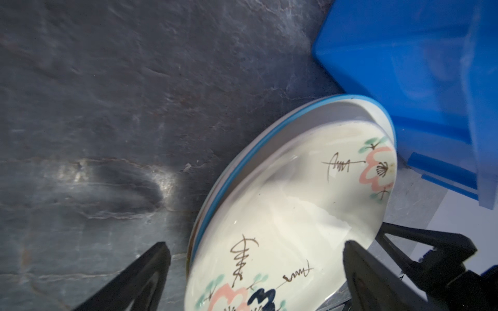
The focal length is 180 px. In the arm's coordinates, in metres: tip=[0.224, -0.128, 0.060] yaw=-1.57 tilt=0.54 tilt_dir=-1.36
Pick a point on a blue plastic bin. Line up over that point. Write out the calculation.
Blue plastic bin: pixel (412, 54)
Where the gripper would land: (238, 234)
Error right in the image ≈ 0.074 m
Error up in the image ≈ 0.092 m
Image right, in the arm's axes = (cos(yaw), sin(yaw)) = (cos(-1.57), sin(-1.57)) = (0.001, -1.000)
Image up, in the arm's axes = (-sin(yaw), cos(yaw)) = (1.000, 0.001)
Move = error right × image right + error up × image up = 0.074 × (0.001, -1.000) + 0.092 × (1.000, 0.001) = (0.092, -0.074) m
Goal = tip + move = (0.224, -0.128) + (0.092, -0.074) = (0.316, -0.202) m
Distance to move = √(0.092² + (-0.074)²) = 0.118 m
Lined up already (within 0.02 m)? 0.118 ≥ 0.02, so no
